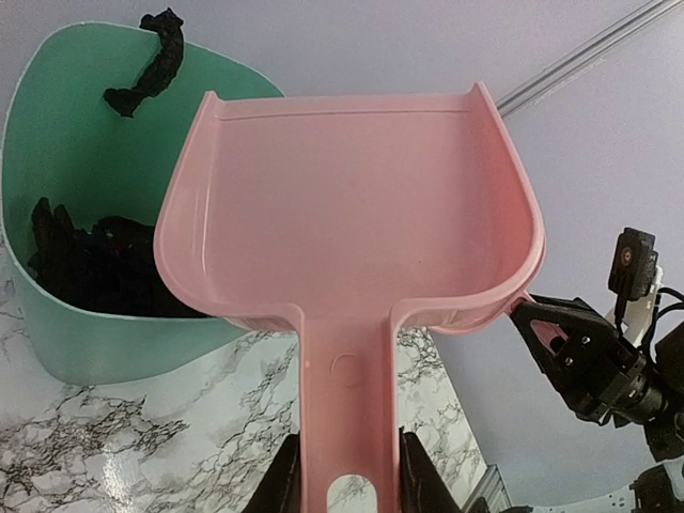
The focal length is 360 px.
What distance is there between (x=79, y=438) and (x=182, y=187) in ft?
0.987

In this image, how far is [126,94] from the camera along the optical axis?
22.1 cm

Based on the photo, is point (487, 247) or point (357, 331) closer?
point (357, 331)

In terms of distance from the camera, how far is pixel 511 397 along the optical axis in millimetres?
713

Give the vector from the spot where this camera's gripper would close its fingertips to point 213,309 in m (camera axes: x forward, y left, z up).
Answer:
(0.008, 0.041, 0.040)

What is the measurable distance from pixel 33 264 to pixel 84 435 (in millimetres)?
172

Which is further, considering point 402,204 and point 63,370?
point 63,370

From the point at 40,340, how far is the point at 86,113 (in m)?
0.177

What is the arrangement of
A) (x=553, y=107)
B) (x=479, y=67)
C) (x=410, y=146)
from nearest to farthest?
1. (x=410, y=146)
2. (x=479, y=67)
3. (x=553, y=107)

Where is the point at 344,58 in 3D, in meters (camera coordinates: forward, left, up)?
(0.416, 0.005, 0.266)

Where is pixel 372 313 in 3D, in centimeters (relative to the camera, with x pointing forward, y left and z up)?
(13.6, -0.9, -1.9)

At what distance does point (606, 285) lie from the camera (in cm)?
58.2

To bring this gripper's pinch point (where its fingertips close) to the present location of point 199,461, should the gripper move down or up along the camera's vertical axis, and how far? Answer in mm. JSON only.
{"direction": "down", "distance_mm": 162}

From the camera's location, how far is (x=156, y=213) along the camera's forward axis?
360 mm

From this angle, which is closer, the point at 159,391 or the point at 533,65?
the point at 159,391

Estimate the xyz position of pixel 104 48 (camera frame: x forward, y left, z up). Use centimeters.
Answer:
(18.2, 17.2, 15.1)

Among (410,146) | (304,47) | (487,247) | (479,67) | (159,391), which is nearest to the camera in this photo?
(487,247)

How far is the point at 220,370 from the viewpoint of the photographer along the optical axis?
0.405 m

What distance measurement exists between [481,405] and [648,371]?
575 millimetres

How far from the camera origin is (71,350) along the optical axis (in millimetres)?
155

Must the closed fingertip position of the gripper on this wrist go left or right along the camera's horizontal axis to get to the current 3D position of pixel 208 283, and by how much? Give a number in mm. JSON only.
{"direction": "left", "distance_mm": 58}

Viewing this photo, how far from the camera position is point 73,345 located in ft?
0.482

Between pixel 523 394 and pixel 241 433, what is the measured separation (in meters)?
0.607

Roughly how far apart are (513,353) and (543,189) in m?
0.351

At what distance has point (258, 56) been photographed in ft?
1.171

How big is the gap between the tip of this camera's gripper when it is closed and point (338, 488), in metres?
0.426

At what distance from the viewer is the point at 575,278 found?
24.48 inches
